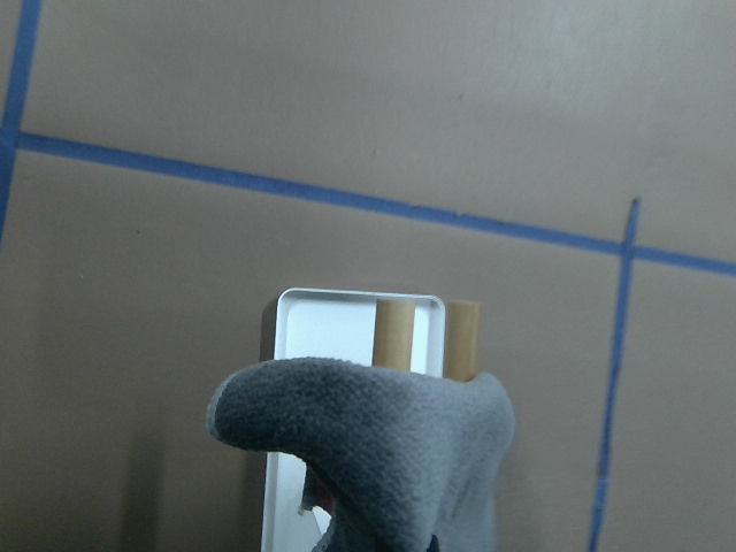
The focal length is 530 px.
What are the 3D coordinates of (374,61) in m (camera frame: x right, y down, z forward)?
(0.004, -0.141, 0.346)

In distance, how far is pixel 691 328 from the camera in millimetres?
402

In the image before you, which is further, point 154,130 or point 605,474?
point 605,474

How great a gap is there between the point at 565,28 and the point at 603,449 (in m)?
0.301

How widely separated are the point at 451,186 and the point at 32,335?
0.871 ft

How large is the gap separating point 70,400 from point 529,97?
34.8 cm

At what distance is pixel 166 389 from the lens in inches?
12.27

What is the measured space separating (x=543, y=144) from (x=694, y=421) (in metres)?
0.237

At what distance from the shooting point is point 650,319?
39.3 cm

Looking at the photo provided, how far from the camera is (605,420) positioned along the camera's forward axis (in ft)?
1.254

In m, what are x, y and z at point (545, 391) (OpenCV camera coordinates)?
(0.123, 0.078, 0.371)

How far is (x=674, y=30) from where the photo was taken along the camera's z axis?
1.319 feet

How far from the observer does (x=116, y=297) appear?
30.6 cm

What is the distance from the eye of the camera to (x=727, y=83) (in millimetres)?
413

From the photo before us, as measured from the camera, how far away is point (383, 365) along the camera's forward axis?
201 mm

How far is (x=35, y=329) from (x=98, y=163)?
0.099 m

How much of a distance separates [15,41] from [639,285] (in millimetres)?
429

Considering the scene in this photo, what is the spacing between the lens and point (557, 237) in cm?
37.6

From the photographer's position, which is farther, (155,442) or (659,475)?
(659,475)

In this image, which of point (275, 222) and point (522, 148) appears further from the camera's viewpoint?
point (522, 148)

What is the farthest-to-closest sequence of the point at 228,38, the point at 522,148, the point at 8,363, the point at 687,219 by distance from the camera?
the point at 687,219 > the point at 522,148 > the point at 228,38 > the point at 8,363

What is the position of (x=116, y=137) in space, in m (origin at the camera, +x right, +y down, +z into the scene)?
(-0.145, -0.082, 0.308)

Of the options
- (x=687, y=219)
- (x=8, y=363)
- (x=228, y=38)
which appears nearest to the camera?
(x=8, y=363)
